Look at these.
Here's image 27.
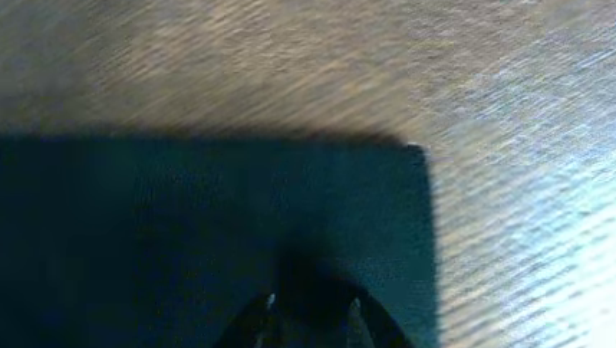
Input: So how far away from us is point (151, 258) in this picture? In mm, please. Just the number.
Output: 112
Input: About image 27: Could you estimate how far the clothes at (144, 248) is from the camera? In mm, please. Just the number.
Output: 113
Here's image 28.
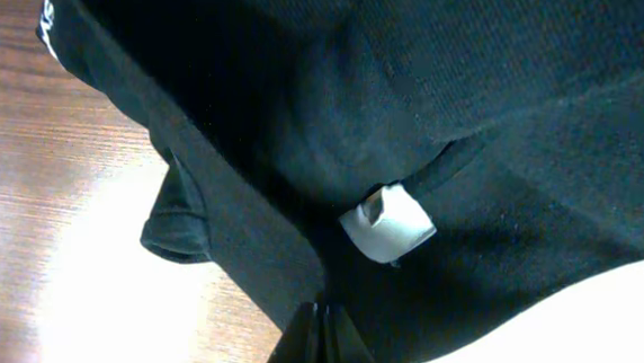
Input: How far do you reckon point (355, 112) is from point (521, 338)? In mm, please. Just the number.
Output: 160
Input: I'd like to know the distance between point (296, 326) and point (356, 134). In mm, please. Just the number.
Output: 80
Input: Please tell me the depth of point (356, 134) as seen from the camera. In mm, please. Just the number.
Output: 138
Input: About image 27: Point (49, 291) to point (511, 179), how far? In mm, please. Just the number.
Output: 113
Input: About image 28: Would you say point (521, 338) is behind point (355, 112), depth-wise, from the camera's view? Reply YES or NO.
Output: YES
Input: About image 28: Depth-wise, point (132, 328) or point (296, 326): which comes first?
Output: point (296, 326)
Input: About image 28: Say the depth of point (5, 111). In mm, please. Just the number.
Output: 208
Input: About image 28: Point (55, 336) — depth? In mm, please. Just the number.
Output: 270
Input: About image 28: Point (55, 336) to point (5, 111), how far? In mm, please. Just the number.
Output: 170
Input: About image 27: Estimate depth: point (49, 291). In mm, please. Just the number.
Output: 117
